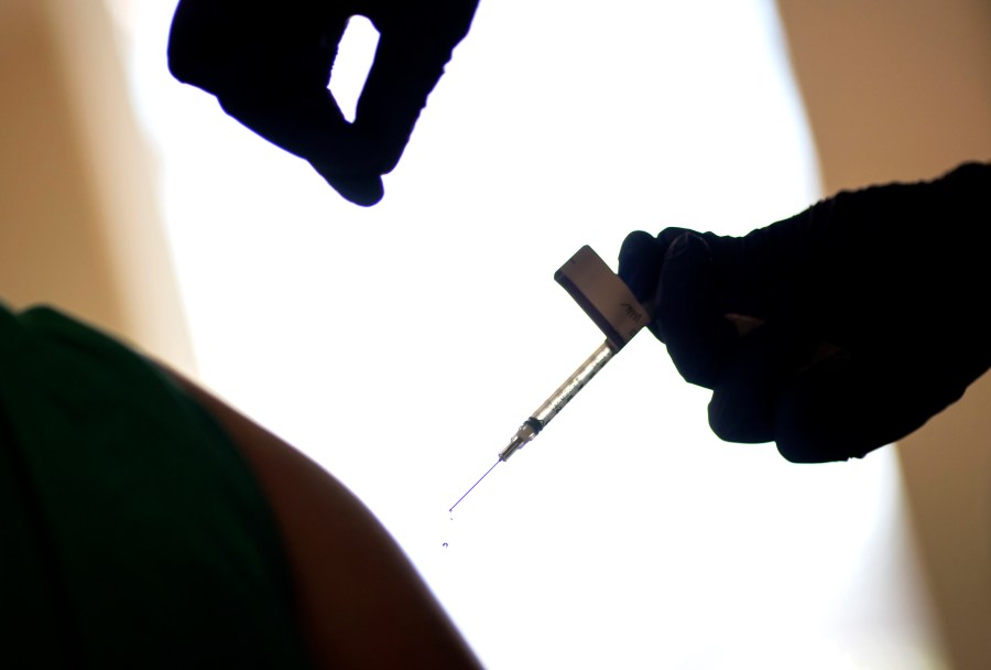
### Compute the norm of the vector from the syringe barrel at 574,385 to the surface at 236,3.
16.9 cm

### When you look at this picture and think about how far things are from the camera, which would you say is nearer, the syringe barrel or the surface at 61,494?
the surface at 61,494

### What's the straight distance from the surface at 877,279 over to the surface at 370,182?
16.8 cm

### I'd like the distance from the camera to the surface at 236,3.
32.4 cm

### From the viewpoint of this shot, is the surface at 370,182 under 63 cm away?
yes

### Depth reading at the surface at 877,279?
34.4 cm

